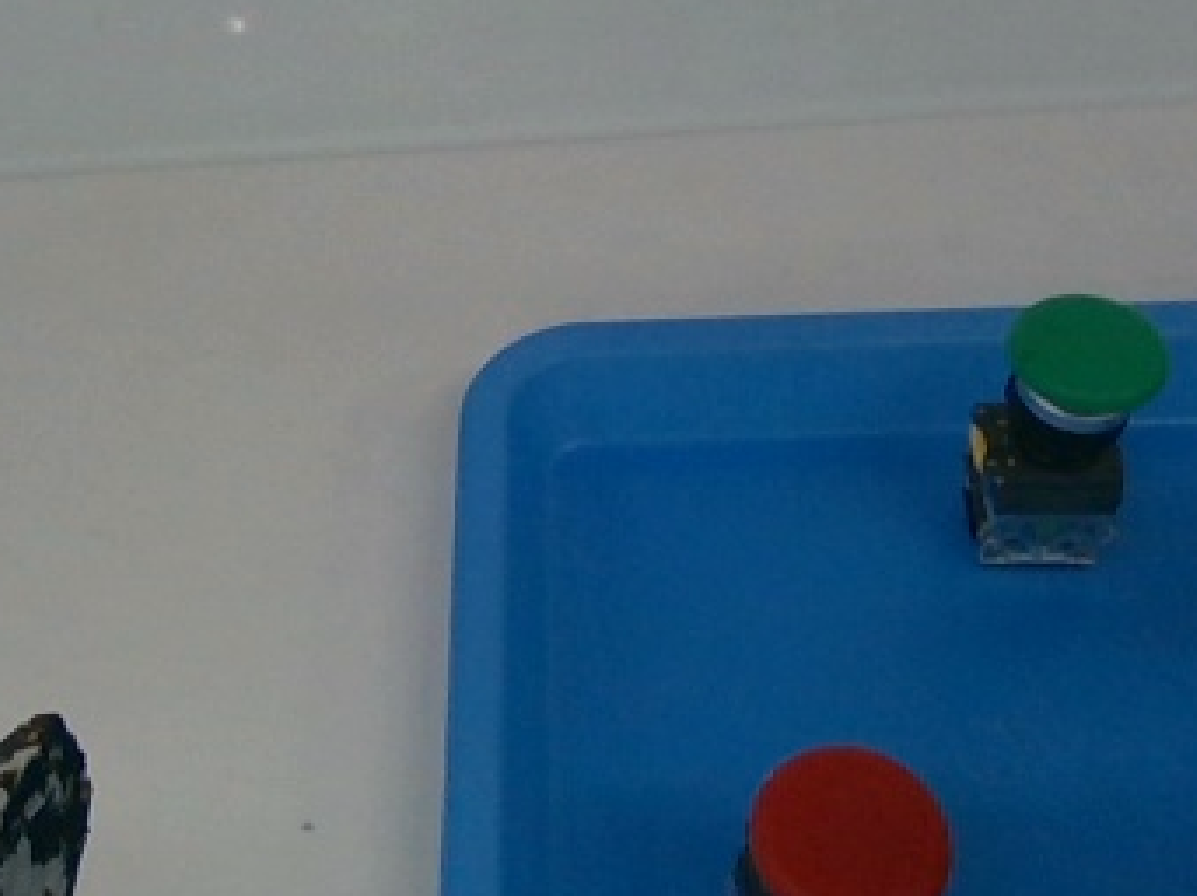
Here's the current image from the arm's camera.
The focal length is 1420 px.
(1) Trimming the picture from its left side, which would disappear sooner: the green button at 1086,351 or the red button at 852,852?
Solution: the red button
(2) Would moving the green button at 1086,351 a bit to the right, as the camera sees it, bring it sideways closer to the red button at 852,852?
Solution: no
